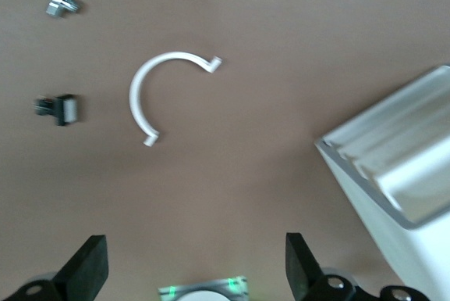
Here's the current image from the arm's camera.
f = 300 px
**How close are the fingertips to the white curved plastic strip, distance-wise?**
~38.6 cm

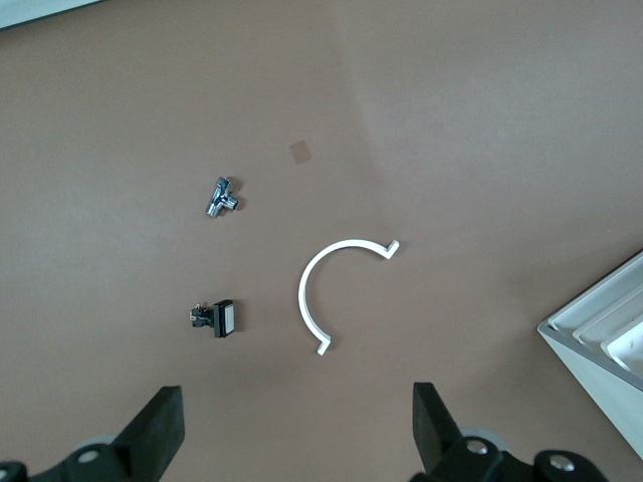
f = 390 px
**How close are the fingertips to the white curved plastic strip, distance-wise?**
~41.3 cm

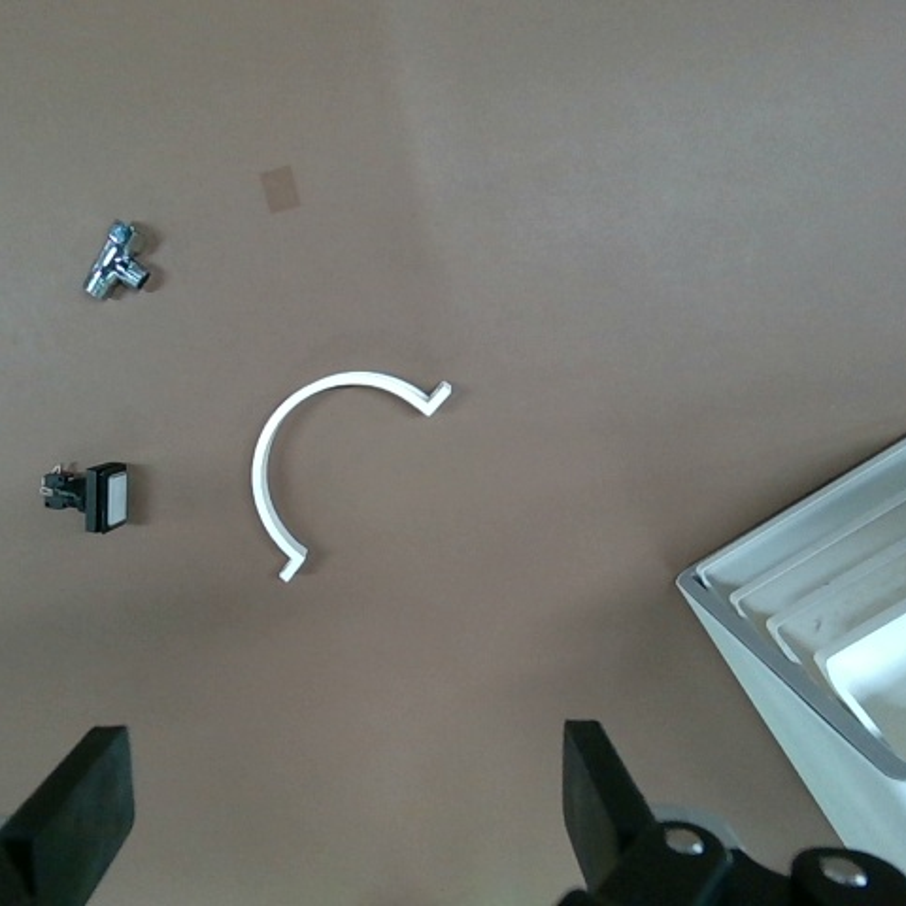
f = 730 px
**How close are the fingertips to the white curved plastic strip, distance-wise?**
~40.7 cm

